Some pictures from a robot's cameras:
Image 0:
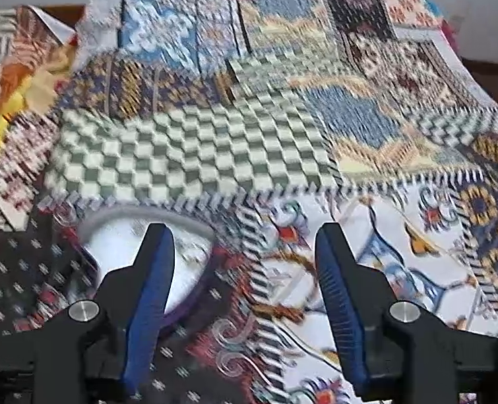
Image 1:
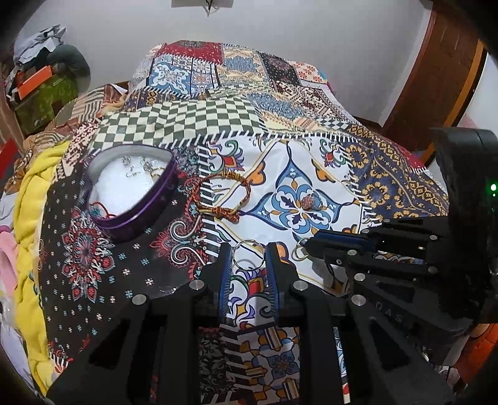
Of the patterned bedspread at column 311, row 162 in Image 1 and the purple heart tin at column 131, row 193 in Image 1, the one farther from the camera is the patterned bedspread.
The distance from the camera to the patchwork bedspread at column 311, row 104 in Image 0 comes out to 17.2 in.
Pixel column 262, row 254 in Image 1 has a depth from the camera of 6.3 in.
